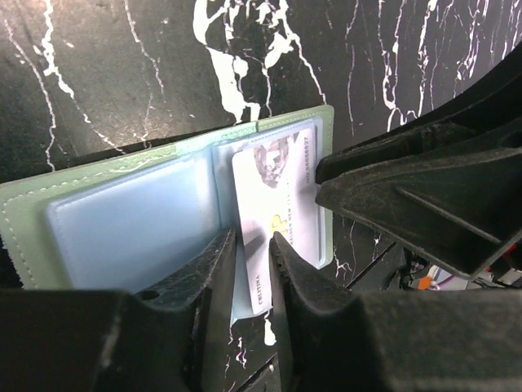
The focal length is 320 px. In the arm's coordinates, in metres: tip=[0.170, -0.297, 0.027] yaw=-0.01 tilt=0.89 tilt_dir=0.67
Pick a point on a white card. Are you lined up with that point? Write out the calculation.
White card: at (281, 197)
Going straight down, the gripper lands at: (246, 236)
Error right in the picture ≈ 0.022 m
Error up in the picture ≈ 0.015 m
Picture right, in the arm's axes = (cos(yaw), sin(yaw)) = (cos(-0.01), sin(-0.01)) = (1.000, -0.010)
Picture up, in the arm's axes = (-sin(yaw), cos(yaw)) = (0.010, 1.000)
Move = error right × picture right + error up × picture up = 0.022 × (1.000, -0.010) + 0.015 × (0.010, 1.000) = (0.022, 0.015) m
Goal = tip + move = (0.170, -0.297) + (0.022, 0.015) = (0.192, -0.282) m
Distance to move = √(0.022² + 0.015²) = 0.027 m
Lined up (within 0.02 m)? 0.027 ≥ 0.02, so no
